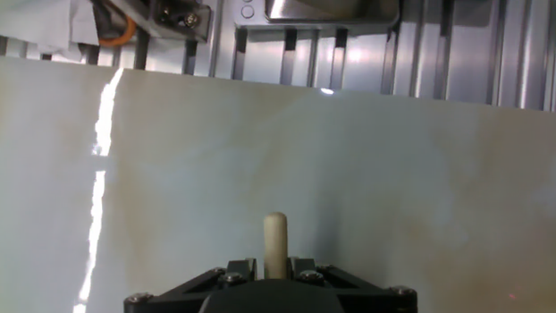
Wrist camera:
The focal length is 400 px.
What distance separates point <246, 28> from the camera (mm)?
301
What's the camera's distance to point <222, 31> (mm)?
318
Point <424, 156>: less than 480 millimeters from camera?
yes
Give the depth of point <83, 17> relative to the camera. Measure in mm.
296
Camera-to-point <25, 99> range (mm)?
323
Can you tell how far point <366, 156> is from the camera (mm)?
306
How far back from the lens is point <425, 18> (mm)?
309
how far between point <246, 28> and point <222, 31>
Measure in mm.
27
